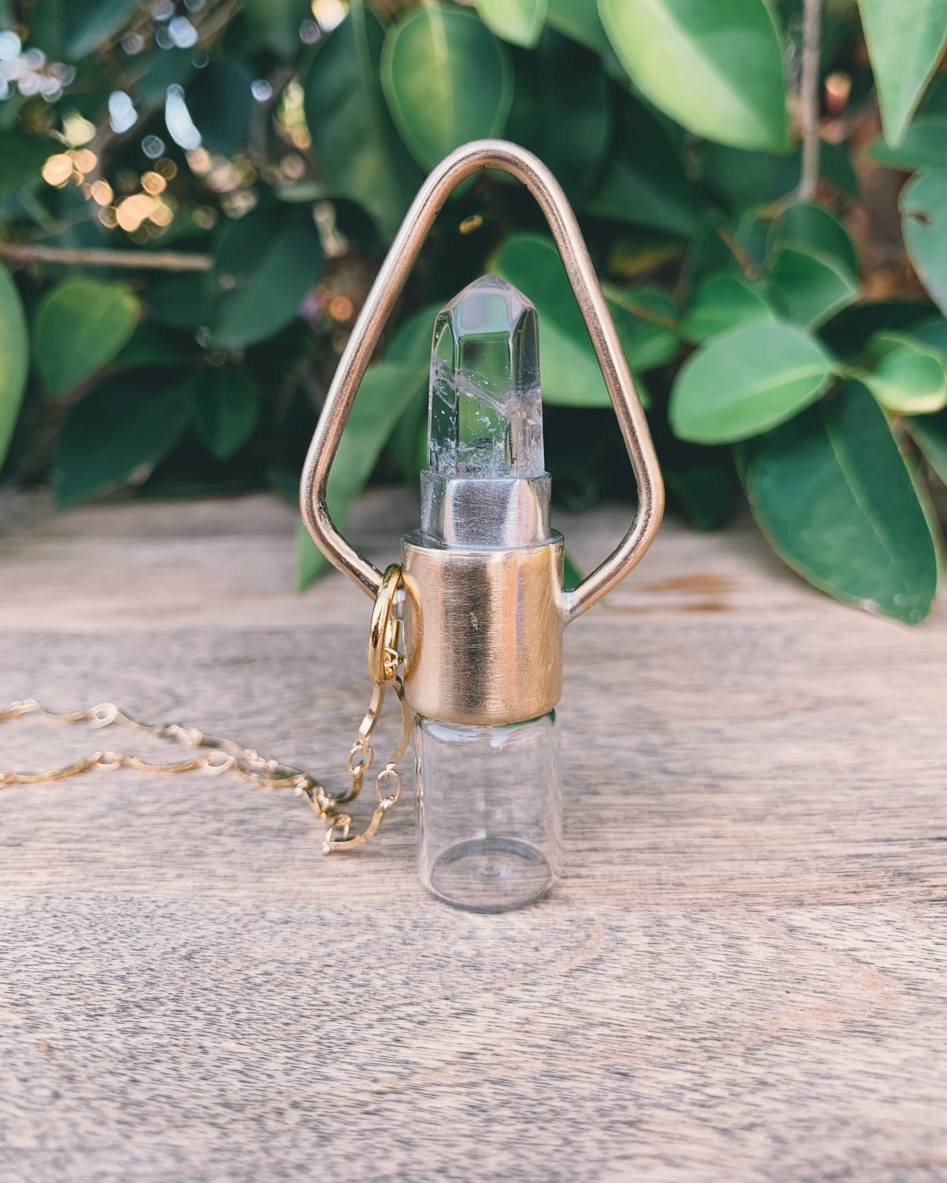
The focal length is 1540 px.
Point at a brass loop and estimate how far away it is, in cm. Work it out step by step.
Position in the image: (385, 630)
Edge pixels: (379, 685), (392, 563)
Apparent size = sqrt((392 - 379)^2 + (685 - 563)^2) = 123 px
Actual size ≈ 1.3 cm
Depth = focal length * actual size / apparent size = 1540 * 1.3 / 123 = 16.3 cm
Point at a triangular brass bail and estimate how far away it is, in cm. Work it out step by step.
Position in the image: (594, 324)
Edge pixels: (476, 139), (565, 619)
Apparent size = sqrt((565 - 476)^2 + (619 - 139)^2) = 488 px
Actual size ≈ 5.0 cm
Depth = focal length * actual size / apparent size = 1540 * 5.0 / 488 = 15.8 cm
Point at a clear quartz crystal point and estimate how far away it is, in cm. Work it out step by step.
Position in the image: (485, 385)
Edge pixels: (485, 474), (487, 276)
Apparent size = sqrt((487 - 485)^2 + (474 - 276)^2) = 198 px
Actual size ≈ 2.0 cm
Depth = focal length * actual size / apparent size = 1540 * 2.0 / 198 = 15.6 cm
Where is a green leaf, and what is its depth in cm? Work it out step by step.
Position in the image: (845, 506)
Edge pixels: (793, 419), (914, 622)
Apparent size = sqrt((914 - 793)^2 + (622 - 419)^2) = 236 px
Actual size ≈ 3.5 cm
Depth = focal length * actual size / apparent size = 1540 * 3.5 / 236 = 22.8 cm
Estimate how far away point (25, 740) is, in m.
0.195
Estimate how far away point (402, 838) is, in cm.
17.1
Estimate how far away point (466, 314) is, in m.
0.152
